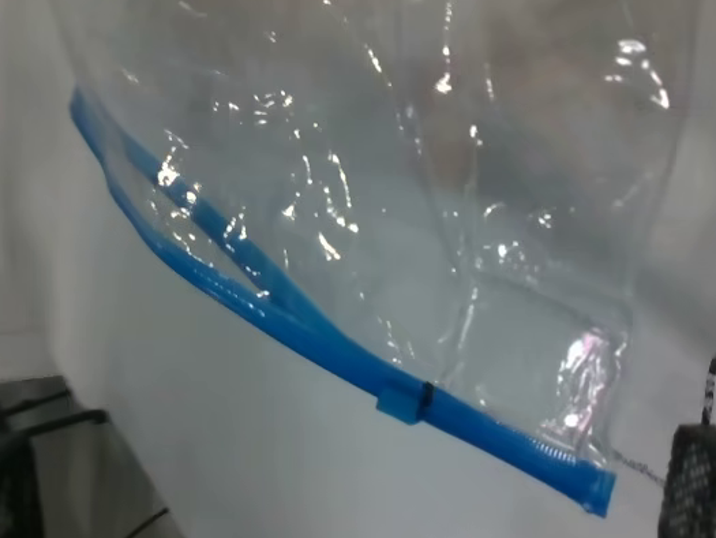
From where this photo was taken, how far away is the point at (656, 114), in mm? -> 204 millimetres.
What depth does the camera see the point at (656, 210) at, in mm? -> Close to 204 millimetres.
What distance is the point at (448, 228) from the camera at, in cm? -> Depth: 26.3 centimetres.
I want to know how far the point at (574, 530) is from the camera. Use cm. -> The camera is 22.6 centimetres from the point at (574, 530).
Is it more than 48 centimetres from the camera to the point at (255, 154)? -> no
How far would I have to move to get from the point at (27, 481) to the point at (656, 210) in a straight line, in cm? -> The distance is about 15.6 centimetres.
